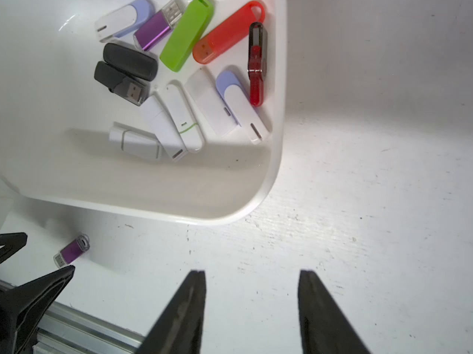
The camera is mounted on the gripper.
Relative to the gripper, the drive @ (72, 250) is on the left.
The fingertips would draw even with the drive @ (72, 250) after a forward move of 13.2 cm.
